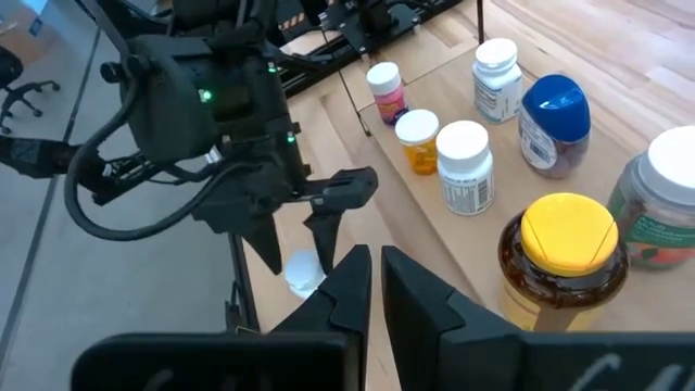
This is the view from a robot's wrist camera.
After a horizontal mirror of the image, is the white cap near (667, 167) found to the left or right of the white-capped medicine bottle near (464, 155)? Left.
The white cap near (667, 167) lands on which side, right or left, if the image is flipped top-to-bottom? Right.
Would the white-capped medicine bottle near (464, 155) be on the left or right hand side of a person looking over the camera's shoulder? Right.
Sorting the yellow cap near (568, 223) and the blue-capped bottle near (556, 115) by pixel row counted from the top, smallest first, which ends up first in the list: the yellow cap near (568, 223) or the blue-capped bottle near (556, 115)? The blue-capped bottle.
